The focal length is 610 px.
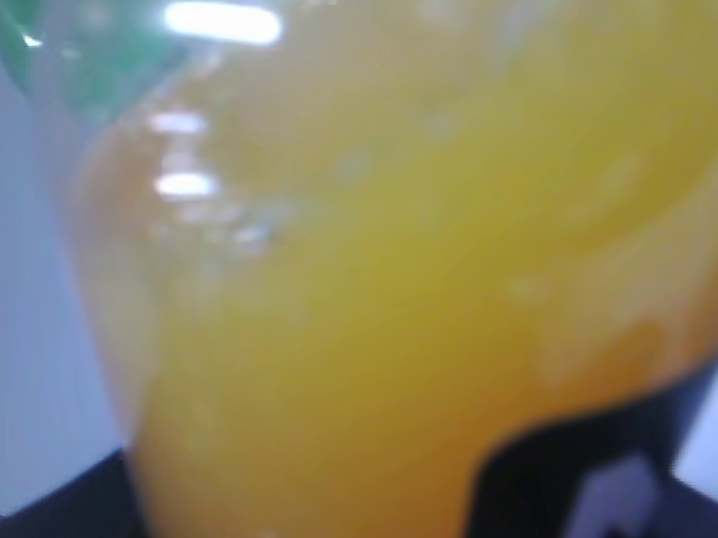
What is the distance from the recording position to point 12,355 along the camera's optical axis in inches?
12.53

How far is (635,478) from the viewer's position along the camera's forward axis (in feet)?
0.274

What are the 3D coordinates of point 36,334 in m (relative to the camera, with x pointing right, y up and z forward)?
(-0.168, -0.034, 0.323)

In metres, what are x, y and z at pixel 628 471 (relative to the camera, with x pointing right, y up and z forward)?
(0.035, -0.026, 0.080)

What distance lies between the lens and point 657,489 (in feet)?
0.256

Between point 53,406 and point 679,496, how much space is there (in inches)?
12.97

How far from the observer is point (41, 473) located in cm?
33.2

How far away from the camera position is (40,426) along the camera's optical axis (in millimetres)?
329

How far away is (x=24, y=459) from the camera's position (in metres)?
0.327

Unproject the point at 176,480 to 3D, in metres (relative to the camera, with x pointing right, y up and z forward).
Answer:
(-0.024, -0.027, 0.081)

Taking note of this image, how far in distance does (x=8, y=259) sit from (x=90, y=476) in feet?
0.903

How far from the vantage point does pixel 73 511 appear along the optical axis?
7.0 cm

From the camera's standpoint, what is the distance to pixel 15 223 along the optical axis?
31.3 centimetres

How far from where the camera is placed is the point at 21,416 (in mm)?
324
